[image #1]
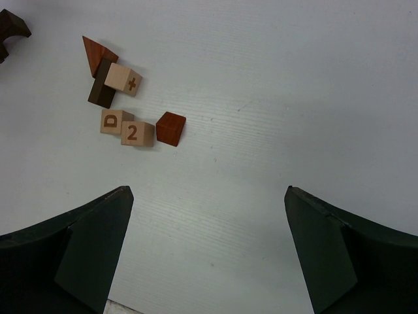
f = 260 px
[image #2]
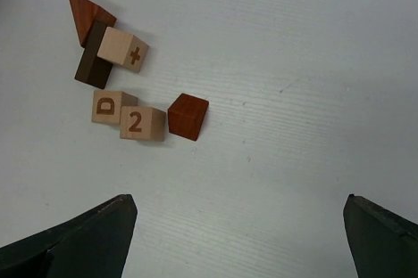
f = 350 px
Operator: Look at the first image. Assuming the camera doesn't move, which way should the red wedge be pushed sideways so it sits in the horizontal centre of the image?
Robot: right
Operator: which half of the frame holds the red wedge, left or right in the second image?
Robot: left
